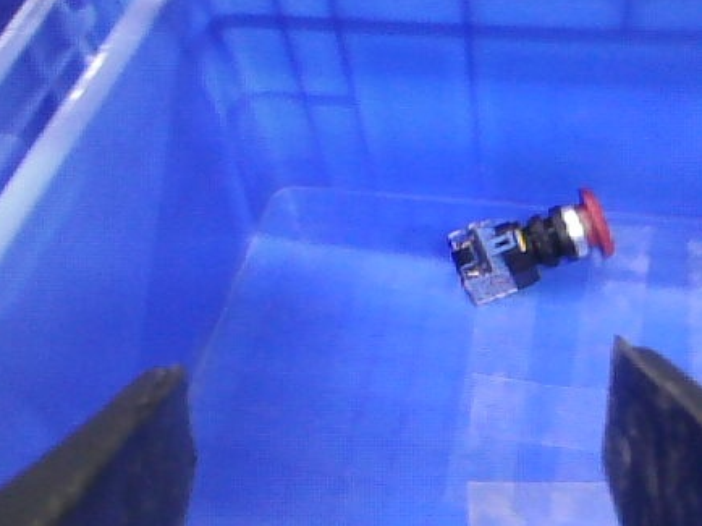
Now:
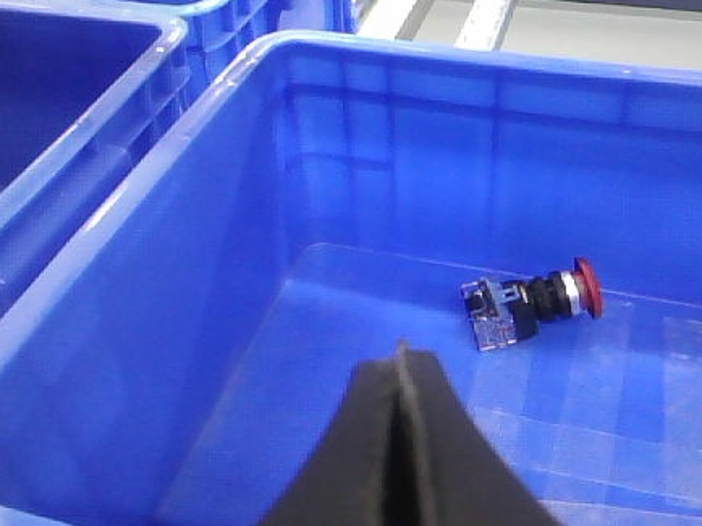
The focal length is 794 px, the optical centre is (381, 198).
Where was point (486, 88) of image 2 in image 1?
[452, 1]
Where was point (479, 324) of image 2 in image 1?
[471, 281]
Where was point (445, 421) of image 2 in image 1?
on the gripper
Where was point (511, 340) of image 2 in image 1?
[512, 290]
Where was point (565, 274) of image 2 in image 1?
[567, 210]
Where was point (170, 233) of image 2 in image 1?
[75, 247]
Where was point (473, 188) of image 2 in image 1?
[452, 117]
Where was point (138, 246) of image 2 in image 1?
[28, 279]
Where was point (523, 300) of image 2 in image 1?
[519, 248]
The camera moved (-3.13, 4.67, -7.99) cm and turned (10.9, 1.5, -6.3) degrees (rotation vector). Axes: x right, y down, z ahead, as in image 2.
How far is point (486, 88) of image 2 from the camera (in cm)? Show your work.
In image 1: (452, 1)
Lens distortion: small
Without the rotation = (452, 1) rotated by (-10.9, -1.5, 6.3) degrees = (442, 163)
Parallax in y = 163 - 88 = 75 px
Pixels from centre = 163 - 198 = -35 px
Depth = (focal length · move down - pixels from centre · move ahead) / parallax = (794 · 4.67 - (-35) · (-7.99)) / 75 = (3707.98 - 279.65) / 75 = 3428.33 / 75 = 45.7 cm
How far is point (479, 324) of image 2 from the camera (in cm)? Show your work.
In image 1: (471, 281)
Lens distortion: small
Without the rotation = (471, 281) rotated by (-10.9, -1.5, 6.3) degrees = (435, 447)
Parallax in y = 447 - 324 = 123 px
Pixels from centre = 447 - 198 = 249 px
Depth = (focal length · move down - pixels from centre · move ahead) / parallax = (794 · 4.67 - 249 · (-7.99)) / 123 = (3707.98 - (-1989.51)) / 123 = 5697.49 / 123 = 46.3 cm
